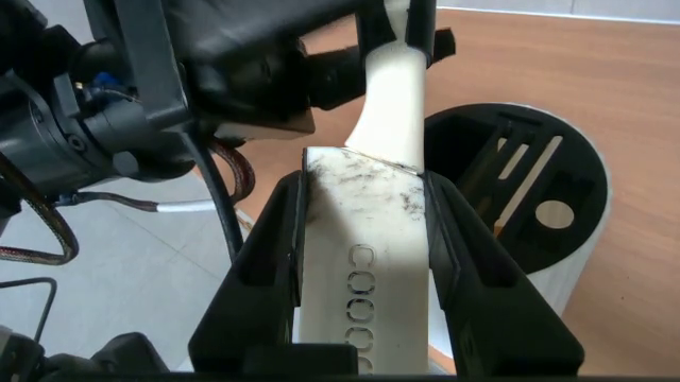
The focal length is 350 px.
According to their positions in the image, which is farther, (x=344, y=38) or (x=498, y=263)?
(x=344, y=38)

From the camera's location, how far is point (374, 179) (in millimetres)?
116

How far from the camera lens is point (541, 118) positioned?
9.27 inches

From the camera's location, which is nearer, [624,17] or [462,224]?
[462,224]

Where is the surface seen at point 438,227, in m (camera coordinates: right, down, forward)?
(0.029, 0.011, 0.100)

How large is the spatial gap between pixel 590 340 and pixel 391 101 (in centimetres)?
33.0

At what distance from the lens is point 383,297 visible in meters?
0.11

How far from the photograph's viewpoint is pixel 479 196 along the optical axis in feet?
0.71

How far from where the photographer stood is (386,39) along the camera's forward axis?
0.417ft

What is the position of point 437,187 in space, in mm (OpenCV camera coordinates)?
(32, 0, 110)

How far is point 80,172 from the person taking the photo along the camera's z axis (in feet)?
0.58

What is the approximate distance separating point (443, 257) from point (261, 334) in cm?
5.1

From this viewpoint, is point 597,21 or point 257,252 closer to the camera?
point 257,252

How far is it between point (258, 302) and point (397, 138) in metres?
0.07

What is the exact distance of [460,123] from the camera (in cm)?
25.7

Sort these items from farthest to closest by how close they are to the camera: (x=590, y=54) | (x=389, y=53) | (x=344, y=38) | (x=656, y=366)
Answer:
(x=344, y=38) → (x=590, y=54) → (x=656, y=366) → (x=389, y=53)

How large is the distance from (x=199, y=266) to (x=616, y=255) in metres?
1.18

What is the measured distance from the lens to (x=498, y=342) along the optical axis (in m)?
0.07

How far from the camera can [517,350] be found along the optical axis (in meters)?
0.06

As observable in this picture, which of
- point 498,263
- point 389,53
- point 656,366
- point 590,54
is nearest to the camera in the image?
point 498,263

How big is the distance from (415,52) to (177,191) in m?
1.08

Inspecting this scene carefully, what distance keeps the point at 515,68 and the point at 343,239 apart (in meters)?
0.57

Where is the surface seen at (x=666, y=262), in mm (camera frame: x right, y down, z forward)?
(317, 71, 329)
